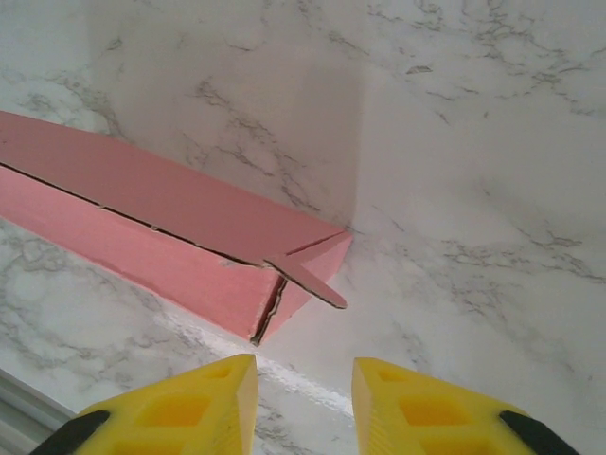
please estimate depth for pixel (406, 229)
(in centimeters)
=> 22.8 centimeters
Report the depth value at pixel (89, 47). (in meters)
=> 0.287 meters
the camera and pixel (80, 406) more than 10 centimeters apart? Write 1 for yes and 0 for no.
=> 1
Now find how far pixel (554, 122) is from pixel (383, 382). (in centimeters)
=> 20.6 centimeters
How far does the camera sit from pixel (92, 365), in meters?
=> 0.280 meters
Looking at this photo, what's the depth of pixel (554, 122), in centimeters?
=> 21.0 centimeters
